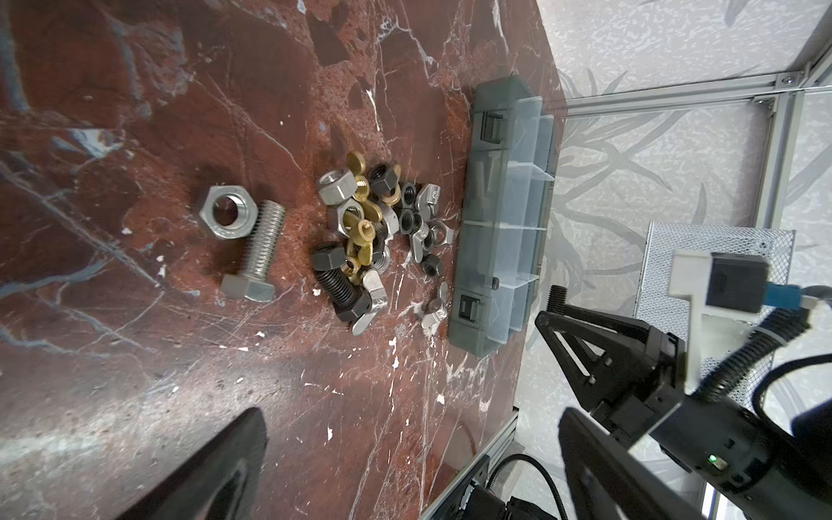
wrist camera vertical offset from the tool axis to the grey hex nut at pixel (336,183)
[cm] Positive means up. 4.7
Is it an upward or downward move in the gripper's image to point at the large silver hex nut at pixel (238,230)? up
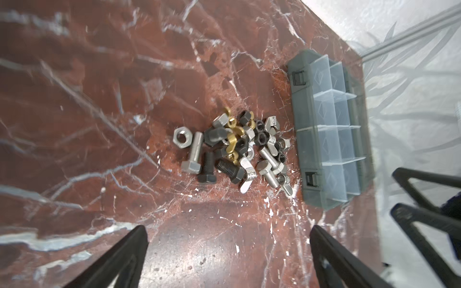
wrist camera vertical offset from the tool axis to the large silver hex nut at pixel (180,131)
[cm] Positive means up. 0.8
